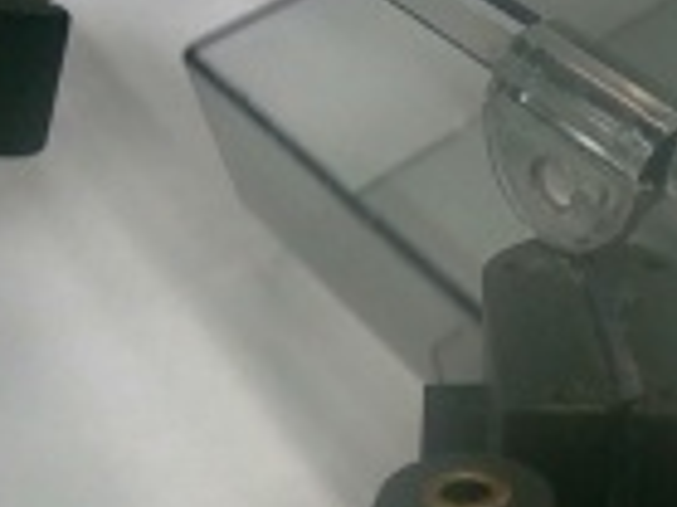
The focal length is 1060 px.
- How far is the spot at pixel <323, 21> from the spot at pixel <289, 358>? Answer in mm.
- 57 millimetres
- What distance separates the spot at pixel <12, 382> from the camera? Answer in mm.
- 194 millimetres
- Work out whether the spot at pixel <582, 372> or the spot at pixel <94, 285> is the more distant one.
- The spot at pixel <94, 285>
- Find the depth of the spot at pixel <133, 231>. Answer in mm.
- 215 millimetres
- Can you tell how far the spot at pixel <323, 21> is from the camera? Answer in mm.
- 184 millimetres
